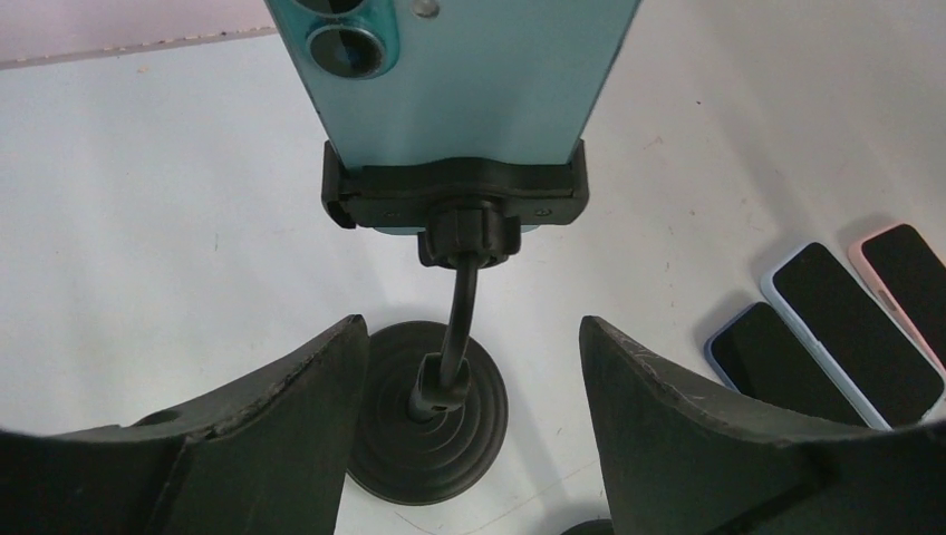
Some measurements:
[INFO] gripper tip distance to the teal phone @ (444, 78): 73 millimeters
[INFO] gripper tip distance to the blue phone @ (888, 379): 386 millimeters
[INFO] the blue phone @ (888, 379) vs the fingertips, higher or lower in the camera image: lower
